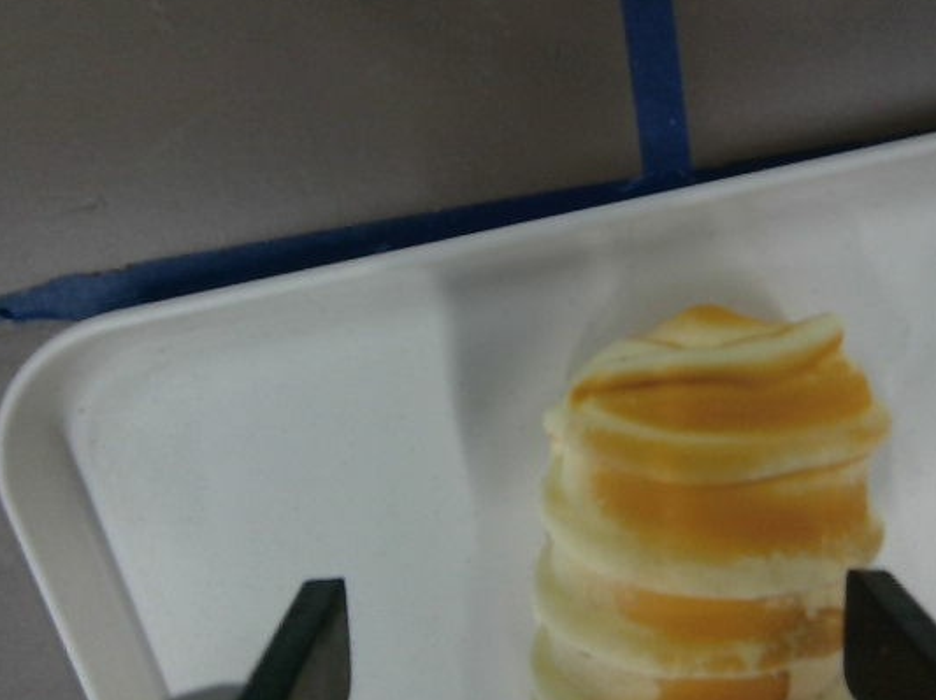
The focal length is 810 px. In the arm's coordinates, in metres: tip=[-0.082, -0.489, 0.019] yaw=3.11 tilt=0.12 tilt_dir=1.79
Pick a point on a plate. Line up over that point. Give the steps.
Plate: pixel (213, 450)
Where the gripper would land: (592, 595)
Gap right in the image ≈ -0.078 m
Gap up in the image ≈ 0.025 m
Image right, in the arm's axes = (cos(yaw), sin(yaw)) = (cos(3.11), sin(3.11)) = (-1.000, 0.032)
Image up, in the arm's axes = (-sin(yaw), cos(yaw)) = (-0.032, -1.000)
Move = gap right × image right + gap up × image up = -0.078 × (-1.000, 0.032) + 0.025 × (-0.032, -1.000) = (0.077, -0.027) m
New position = tip + move = (-0.082, -0.489) + (0.077, -0.027) = (-0.005, -0.516) m
Length of the move = √(0.077² + (-0.027)²) = 0.082 m
Lined up already (within 0.02 m)? 0.082 ≥ 0.02, so no
